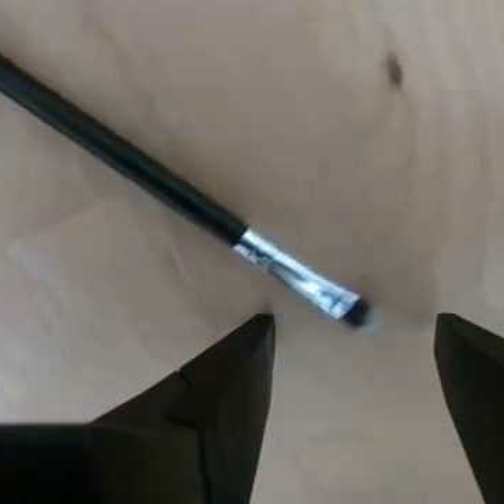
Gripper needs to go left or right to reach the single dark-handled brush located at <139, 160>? left
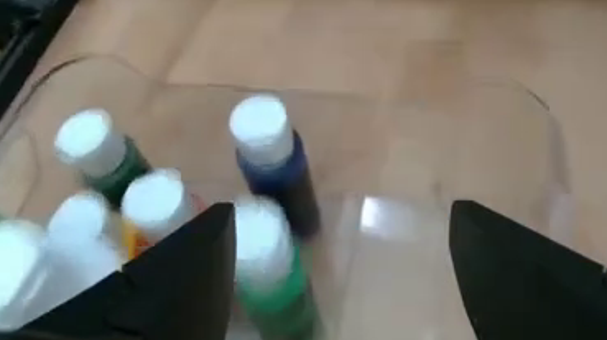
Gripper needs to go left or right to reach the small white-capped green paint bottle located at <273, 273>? left
